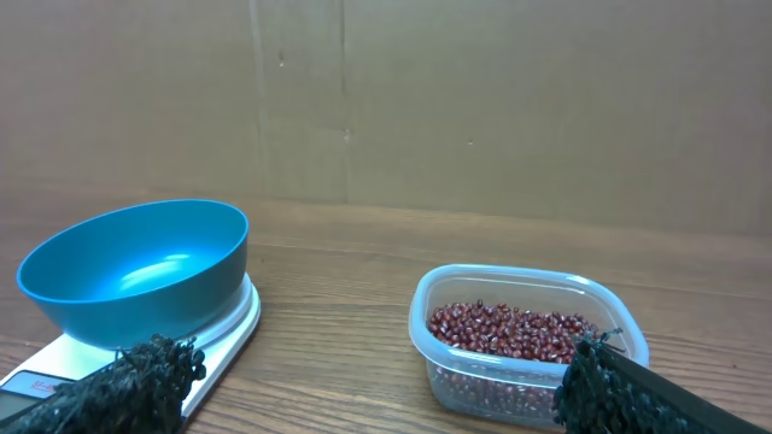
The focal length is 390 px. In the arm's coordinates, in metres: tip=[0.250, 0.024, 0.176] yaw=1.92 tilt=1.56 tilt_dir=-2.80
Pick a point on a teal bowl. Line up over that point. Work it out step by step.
Teal bowl: at (133, 276)
Spot straight below the gripper: below the image
Offset right in the image ≈ -0.242 m
Offset up in the image ≈ 0.245 m
Image right, in the arm's axes = (cos(yaw), sin(yaw)) = (cos(1.92), sin(1.92)) = (-0.342, 0.940)
Image up, in the arm's axes = (-sin(yaw), cos(yaw)) = (-0.940, -0.342)
Move = offset right · image right + offset up · image up = -0.242 · (-0.342, 0.940) + 0.245 · (-0.940, -0.342) = (-0.148, -0.311) m
Target = tip + move = (0.250, 0.024) + (-0.148, -0.311) = (0.102, -0.287) m
Distance to move = √((-0.148)² + (-0.311)²) = 0.344 m
Lined up before moving (within 0.02 m)? 0.344 ≥ 0.02, so no
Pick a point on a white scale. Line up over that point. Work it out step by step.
White scale: at (68, 359)
Spot straight below the gripper: below the image
Offset right in the image ≈ -0.252 m
Offset up in the image ≈ 0.160 m
Image right, in the arm's axes = (cos(yaw), sin(yaw)) = (cos(1.92), sin(1.92)) = (-0.342, 0.940)
Image up, in the arm's axes = (-sin(yaw), cos(yaw)) = (-0.940, -0.342)
Move = offset right · image right + offset up · image up = -0.252 · (-0.342, 0.940) + 0.160 · (-0.940, -0.342) = (-0.064, -0.292) m
Target = tip + move = (0.250, 0.024) + (-0.064, -0.292) = (0.186, -0.268) m
Distance to move = √((-0.064)² + (-0.292)²) = 0.299 m
Lined up before moving (within 0.02 m)? 0.299 ≥ 0.02, so no
